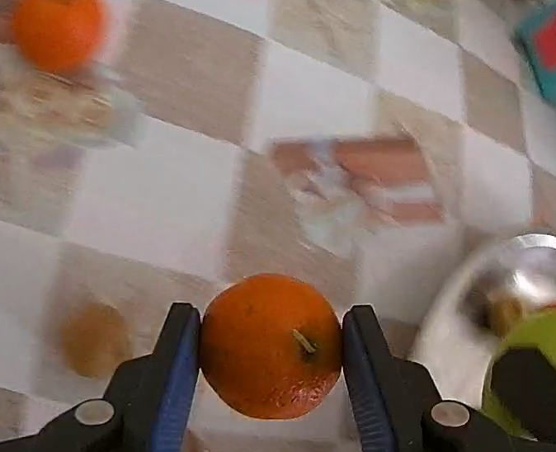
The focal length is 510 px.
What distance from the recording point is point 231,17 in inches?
9.40

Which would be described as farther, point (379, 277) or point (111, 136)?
point (379, 277)

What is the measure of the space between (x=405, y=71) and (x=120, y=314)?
0.211 metres

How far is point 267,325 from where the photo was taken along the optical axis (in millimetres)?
110

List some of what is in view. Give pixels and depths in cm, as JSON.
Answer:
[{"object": "small brown fruit", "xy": [93, 336], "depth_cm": 16.2}, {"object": "orange tangerine", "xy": [271, 346], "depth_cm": 10.9}]

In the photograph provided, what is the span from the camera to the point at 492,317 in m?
0.262

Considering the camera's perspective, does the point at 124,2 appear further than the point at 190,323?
Yes

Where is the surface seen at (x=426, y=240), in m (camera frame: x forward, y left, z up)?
(0.262, -0.079, -0.008)

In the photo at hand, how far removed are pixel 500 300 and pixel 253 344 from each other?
0.201 metres

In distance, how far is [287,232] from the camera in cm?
22.8

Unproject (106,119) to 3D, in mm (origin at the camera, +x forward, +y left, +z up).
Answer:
(203, 73, 45)

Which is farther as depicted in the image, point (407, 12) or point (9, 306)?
point (407, 12)

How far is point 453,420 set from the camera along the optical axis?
0.249 feet

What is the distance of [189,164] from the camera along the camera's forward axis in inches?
8.47

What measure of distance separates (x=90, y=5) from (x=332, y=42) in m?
0.136

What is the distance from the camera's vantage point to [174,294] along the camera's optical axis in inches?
7.91

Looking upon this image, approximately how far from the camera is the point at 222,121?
0.742 ft

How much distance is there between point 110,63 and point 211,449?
17.1 cm
